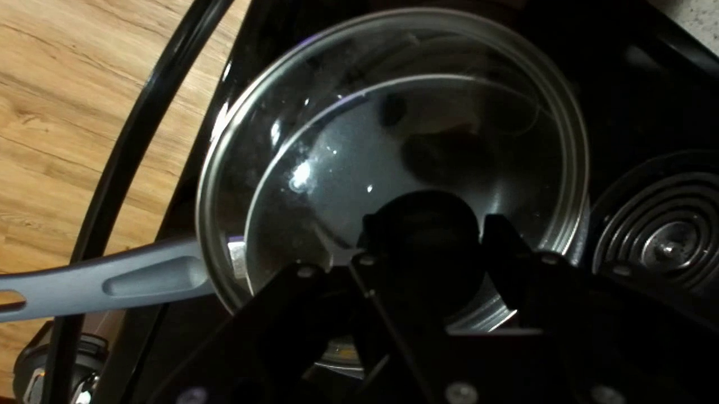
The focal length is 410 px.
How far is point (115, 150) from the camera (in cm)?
33.5
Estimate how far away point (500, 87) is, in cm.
18.4
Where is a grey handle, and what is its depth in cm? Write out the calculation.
Pixel: (153, 274)
Endpoints: (98, 258), (107, 309)
Size in the image = sqrt((107 - 98)^2 + (309 - 258)^2) = 52 px
True size ≈ 2.7 cm
Depth = focal length * true size / size in the image = 410 * 2.7 / 52 = 21.3 cm
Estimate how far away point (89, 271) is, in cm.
20.6
